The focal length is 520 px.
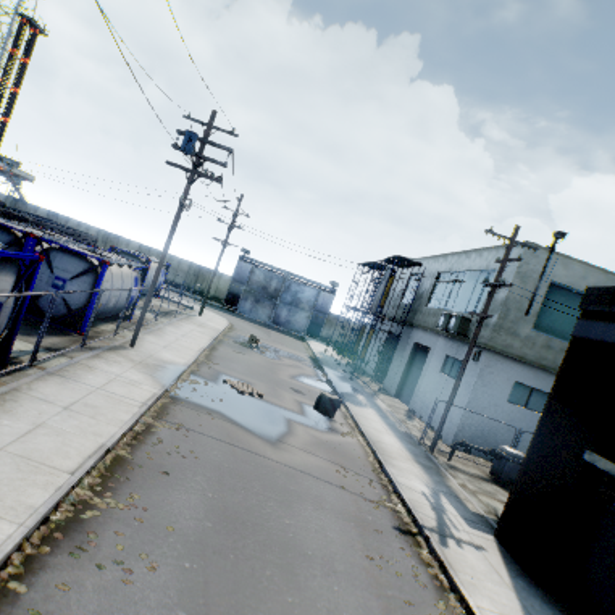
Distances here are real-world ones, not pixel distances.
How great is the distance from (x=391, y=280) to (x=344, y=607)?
28077mm

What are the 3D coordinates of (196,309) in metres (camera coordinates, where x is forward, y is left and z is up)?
(43.59, 9.63, -0.18)

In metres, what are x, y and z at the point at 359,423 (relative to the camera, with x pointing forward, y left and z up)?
(22.33, -2.13, -4.98)

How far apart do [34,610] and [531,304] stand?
22.8 metres

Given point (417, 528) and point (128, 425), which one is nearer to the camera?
point (128, 425)

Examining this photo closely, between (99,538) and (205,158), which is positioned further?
(205,158)

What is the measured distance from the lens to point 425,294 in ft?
117

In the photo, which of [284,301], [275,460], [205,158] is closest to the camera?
[275,460]

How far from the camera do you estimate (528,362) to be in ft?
79.7

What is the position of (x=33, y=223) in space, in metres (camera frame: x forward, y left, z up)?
(29.28, 16.28, 4.94)

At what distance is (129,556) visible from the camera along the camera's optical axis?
24.9 ft

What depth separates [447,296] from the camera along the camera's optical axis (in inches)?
1249

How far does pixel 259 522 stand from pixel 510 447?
51.5 feet

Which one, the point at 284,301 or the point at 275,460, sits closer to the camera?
the point at 275,460

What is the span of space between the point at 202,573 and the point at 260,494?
149 inches

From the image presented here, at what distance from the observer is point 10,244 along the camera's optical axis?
18625 mm

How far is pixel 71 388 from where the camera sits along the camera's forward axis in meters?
13.0

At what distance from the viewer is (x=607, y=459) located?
11.6 meters

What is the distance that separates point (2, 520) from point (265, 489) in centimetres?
623

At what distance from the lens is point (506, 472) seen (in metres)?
21.4

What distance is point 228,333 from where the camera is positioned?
37338 millimetres

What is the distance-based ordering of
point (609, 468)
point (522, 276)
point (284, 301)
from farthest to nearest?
point (284, 301) > point (522, 276) > point (609, 468)

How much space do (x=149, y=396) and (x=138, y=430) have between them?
248 cm
